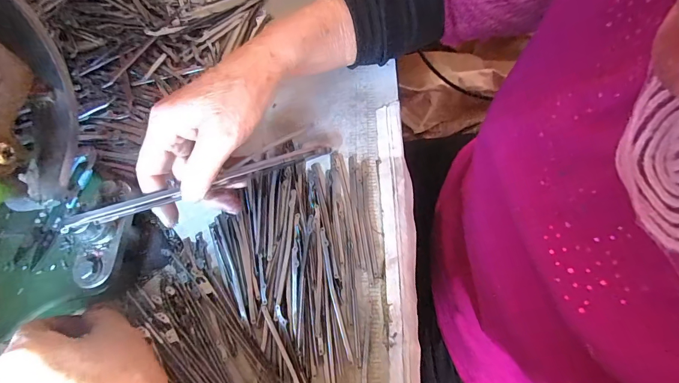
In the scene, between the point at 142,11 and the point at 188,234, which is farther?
the point at 142,11

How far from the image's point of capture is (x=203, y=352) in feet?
0.82

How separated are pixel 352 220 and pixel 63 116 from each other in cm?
20.4

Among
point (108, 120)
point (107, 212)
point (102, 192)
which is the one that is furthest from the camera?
point (108, 120)

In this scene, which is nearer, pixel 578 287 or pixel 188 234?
pixel 578 287

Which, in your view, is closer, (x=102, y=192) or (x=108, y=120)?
(x=102, y=192)

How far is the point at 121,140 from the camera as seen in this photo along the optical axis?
32.0cm

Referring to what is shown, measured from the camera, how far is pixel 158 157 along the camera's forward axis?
0.24m

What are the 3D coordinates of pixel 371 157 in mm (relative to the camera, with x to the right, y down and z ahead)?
(28, -29, 309)

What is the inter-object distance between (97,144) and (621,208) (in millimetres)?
388

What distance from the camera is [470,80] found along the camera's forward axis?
536 millimetres

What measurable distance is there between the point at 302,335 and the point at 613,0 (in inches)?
10.89

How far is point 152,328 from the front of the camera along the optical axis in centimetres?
25.1

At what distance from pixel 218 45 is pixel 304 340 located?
0.951 feet

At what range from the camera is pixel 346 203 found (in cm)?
29.2

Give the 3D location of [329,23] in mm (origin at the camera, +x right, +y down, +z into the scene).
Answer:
(-8, -126, 268)

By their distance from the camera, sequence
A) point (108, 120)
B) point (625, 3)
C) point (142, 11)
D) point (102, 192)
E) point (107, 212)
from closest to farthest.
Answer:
point (625, 3)
point (107, 212)
point (102, 192)
point (108, 120)
point (142, 11)

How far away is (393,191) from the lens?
29.4cm

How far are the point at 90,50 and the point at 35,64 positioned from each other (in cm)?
18.0

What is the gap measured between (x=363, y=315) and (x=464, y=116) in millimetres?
477

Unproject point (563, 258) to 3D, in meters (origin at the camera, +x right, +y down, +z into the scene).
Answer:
(0.125, 0.038, 0.201)

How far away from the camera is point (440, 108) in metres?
0.62

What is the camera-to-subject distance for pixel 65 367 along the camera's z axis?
0.576 ft
